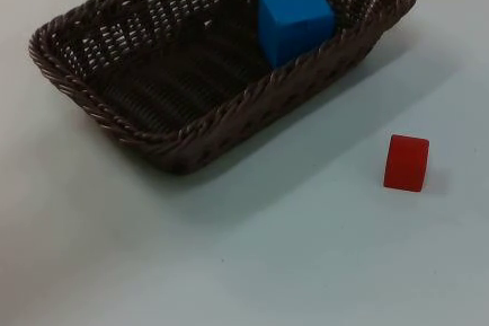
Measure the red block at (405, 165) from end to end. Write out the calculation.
Real span ≈ 3.8 cm
Opposite edges: (402, 188), (410, 138)
Span in the image = sqrt((410 - 402)^2 + (188 - 138)^2) = 51 px
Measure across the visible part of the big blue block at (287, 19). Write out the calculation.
Real span ≈ 6.4 cm
Opposite edges: (259, 34), (325, 1)
Span in the image = sqrt((325 - 259)^2 + (34 - 1)^2) = 74 px
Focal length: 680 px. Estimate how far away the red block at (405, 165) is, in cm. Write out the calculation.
Depth = focal length * real span / span in the image = 680 * 3.8 / 51 = 50.7 cm
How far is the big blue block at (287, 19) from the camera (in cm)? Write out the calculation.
Depth = focal length * real span / span in the image = 680 * 6.4 / 74 = 58.8 cm
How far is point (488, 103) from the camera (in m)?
0.581
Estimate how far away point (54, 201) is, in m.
0.529
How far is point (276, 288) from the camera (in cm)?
46.6
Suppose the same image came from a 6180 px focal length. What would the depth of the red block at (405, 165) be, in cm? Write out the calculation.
Depth = focal length * real span / span in the image = 6180 * 3.8 / 51 = 460.5 cm
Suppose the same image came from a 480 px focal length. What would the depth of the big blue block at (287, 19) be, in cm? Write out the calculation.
Depth = focal length * real span / span in the image = 480 * 6.4 / 74 = 41.5 cm
